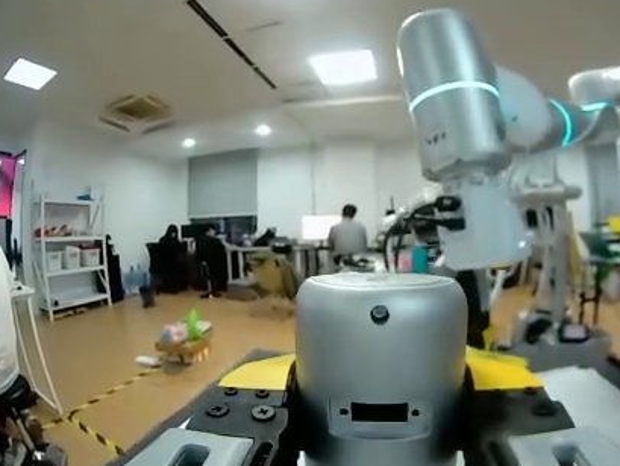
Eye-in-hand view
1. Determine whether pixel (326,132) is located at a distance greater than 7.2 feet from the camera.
yes
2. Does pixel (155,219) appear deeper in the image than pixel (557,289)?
yes
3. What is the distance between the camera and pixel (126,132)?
about 13.8 feet
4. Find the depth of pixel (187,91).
about 10.9 feet
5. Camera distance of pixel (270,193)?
about 17.1 feet
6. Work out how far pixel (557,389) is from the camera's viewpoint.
about 1.1 feet
